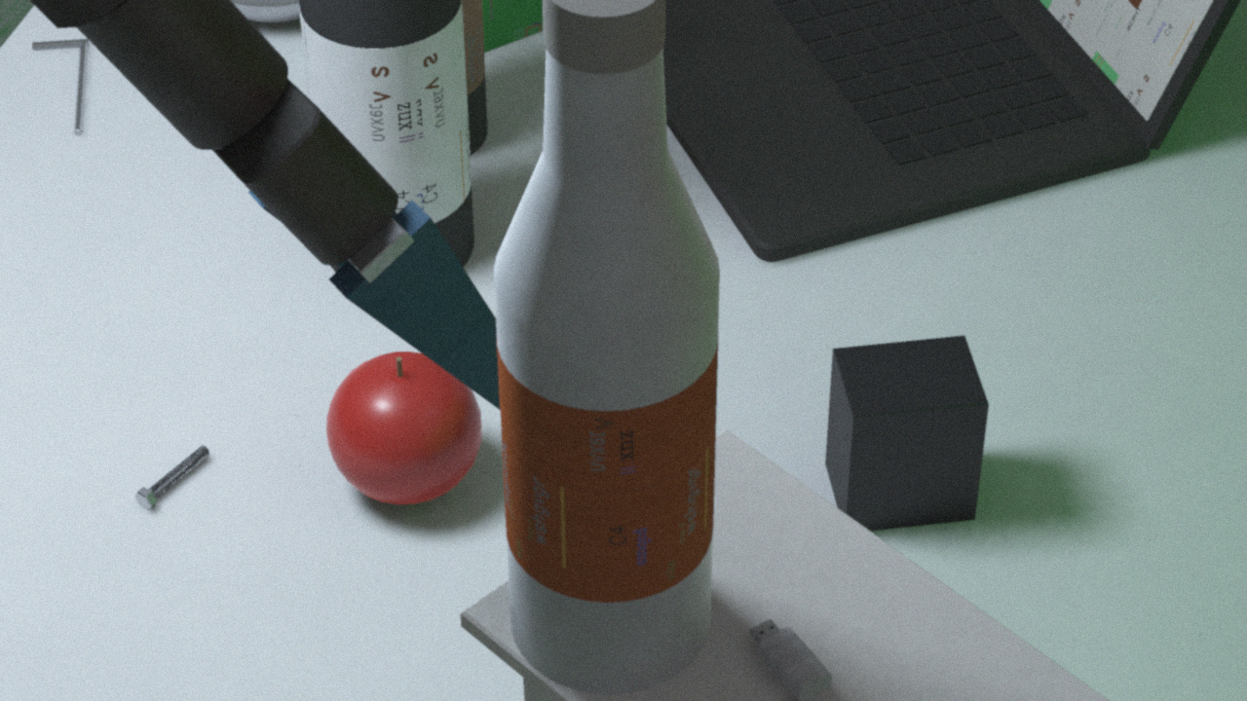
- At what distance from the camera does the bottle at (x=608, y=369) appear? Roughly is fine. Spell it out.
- seventy-one centimetres
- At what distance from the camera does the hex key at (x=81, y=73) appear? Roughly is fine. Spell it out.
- one hundred forty-eight centimetres
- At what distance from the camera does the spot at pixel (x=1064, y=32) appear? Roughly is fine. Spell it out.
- one hundred forty-eight centimetres
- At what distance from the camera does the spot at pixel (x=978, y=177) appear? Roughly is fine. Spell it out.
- one hundred forty centimetres
